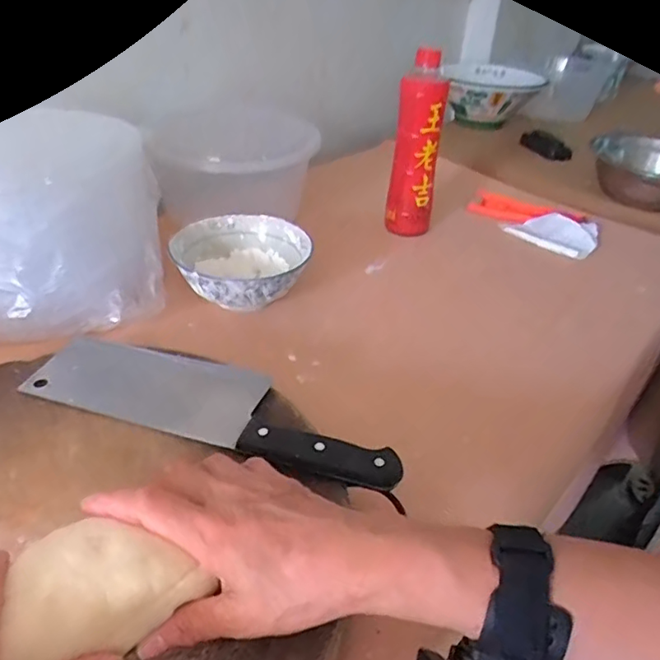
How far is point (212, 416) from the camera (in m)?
0.419
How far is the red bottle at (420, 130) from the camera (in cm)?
73.4
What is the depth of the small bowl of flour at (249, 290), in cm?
62.2
